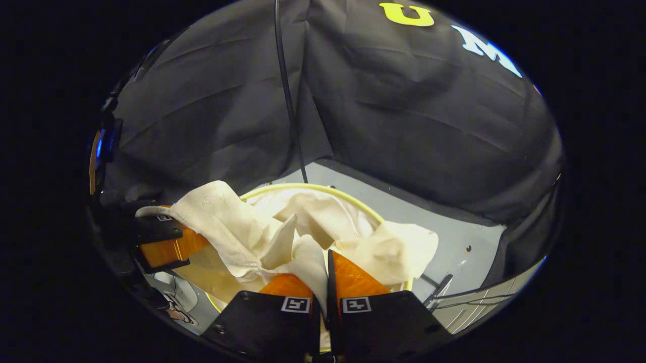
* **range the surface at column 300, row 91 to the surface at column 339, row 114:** 28.6 cm.
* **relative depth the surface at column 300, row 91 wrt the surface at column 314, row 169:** -29.6 cm.
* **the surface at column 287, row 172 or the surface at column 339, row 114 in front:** The surface at column 339, row 114.
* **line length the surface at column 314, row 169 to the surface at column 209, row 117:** 79.6 cm.
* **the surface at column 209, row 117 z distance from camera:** 70.0 cm.
